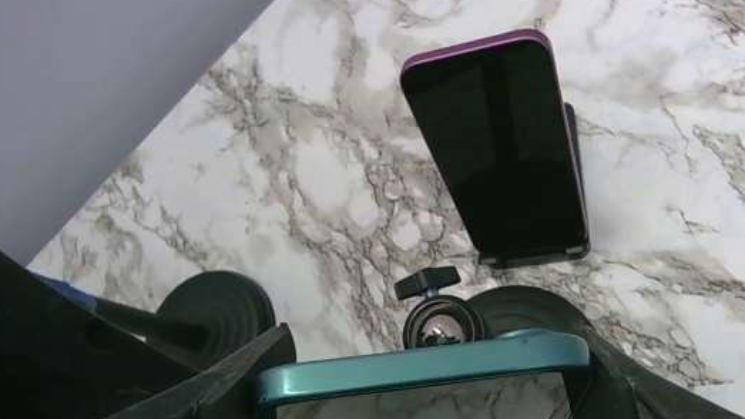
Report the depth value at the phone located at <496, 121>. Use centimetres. 27.3 centimetres.
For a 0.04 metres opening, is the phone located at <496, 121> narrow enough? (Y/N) N.
